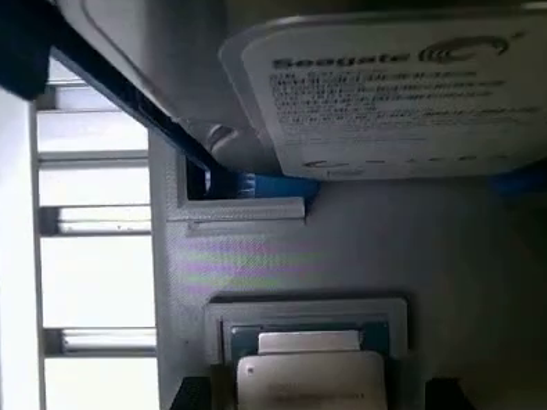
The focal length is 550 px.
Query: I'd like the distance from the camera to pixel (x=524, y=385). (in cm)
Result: 15.8 cm.
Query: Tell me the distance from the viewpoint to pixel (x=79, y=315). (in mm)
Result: 173 mm.
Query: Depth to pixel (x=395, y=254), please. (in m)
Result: 0.161 m.
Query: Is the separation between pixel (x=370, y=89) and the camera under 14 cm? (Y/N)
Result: Y.
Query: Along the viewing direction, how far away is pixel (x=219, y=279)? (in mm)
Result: 164 mm.
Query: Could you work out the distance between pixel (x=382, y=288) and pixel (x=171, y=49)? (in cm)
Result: 12.5 cm.
